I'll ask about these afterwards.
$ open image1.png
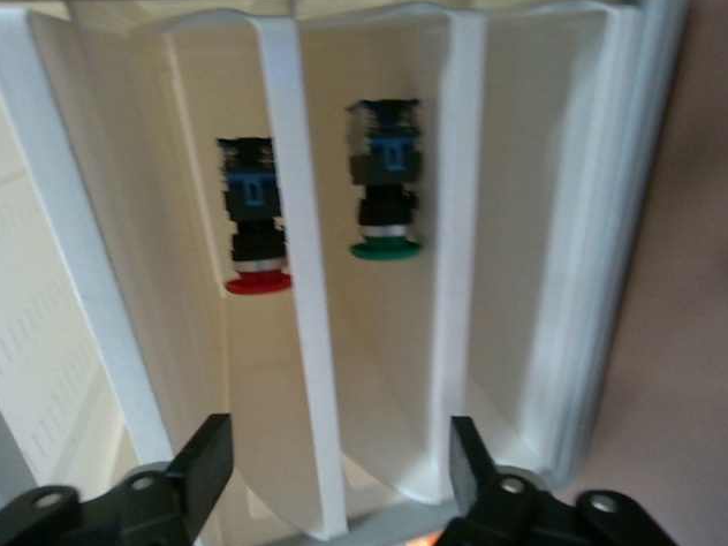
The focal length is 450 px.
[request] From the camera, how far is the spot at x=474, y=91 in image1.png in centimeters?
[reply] 17.2 cm
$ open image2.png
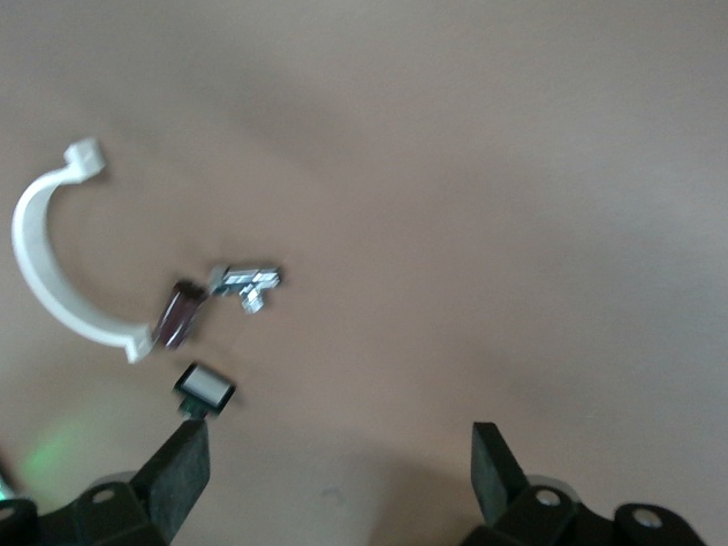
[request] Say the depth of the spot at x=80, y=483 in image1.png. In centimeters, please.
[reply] 23.7 cm
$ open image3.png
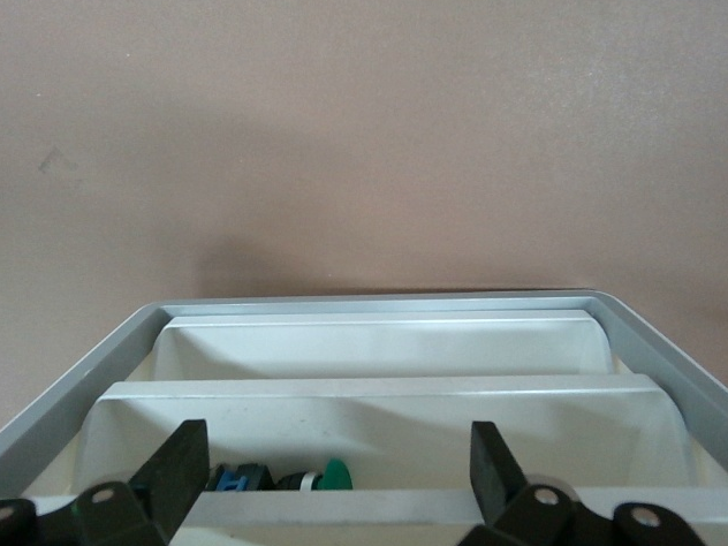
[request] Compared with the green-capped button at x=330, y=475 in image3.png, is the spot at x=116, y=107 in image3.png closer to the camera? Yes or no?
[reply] No
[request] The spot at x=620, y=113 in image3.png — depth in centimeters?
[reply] 23.4 cm
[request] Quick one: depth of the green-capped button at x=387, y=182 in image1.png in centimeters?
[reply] 22.2 cm
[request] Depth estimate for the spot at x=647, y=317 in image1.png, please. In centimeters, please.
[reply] 21.0 cm
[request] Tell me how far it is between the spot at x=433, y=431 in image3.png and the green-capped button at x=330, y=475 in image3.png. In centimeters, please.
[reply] 5.3 cm
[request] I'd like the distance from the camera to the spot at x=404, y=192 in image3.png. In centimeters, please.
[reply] 26.0 cm
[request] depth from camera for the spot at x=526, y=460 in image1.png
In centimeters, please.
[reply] 27.8 cm
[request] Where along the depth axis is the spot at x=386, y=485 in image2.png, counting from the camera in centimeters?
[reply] 47.2 cm
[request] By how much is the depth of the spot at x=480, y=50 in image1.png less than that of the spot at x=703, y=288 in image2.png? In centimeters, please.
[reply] 17.1 cm
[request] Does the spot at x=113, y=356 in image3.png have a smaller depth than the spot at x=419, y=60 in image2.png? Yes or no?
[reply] Yes
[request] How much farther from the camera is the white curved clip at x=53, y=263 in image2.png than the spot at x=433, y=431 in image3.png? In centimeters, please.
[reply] 21.8 cm
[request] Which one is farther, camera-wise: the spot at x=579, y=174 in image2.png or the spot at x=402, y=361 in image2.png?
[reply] The spot at x=402, y=361 in image2.png
